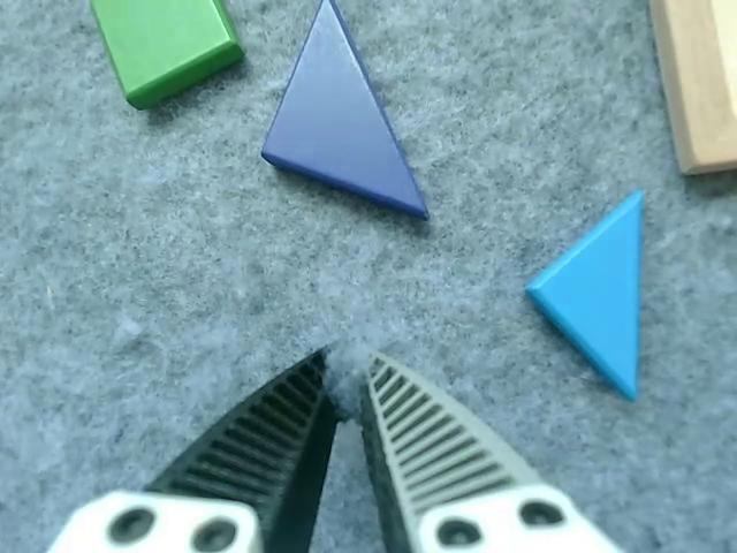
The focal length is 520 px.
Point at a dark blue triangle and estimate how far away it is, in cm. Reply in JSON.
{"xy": [340, 121], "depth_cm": 13.1}
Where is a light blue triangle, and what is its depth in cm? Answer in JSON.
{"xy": [599, 295], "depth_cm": 11.7}
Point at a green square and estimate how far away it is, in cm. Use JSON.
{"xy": [167, 45], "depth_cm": 14.2}
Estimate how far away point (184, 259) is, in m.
0.144
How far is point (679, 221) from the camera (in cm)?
12.4
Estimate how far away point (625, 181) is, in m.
0.127
